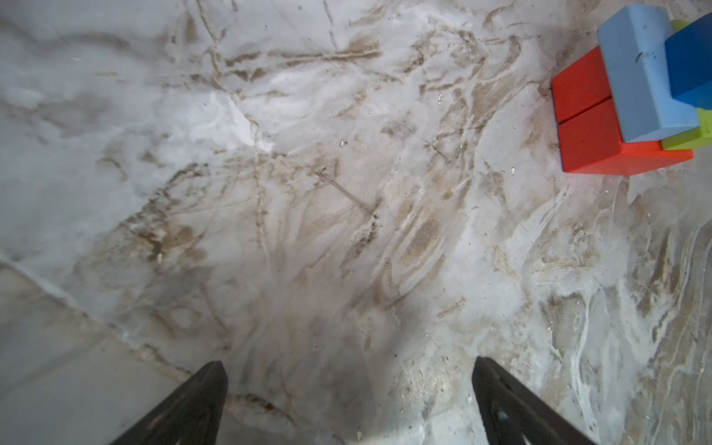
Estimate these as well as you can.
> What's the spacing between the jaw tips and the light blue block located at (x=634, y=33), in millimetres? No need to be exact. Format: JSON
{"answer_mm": 201}
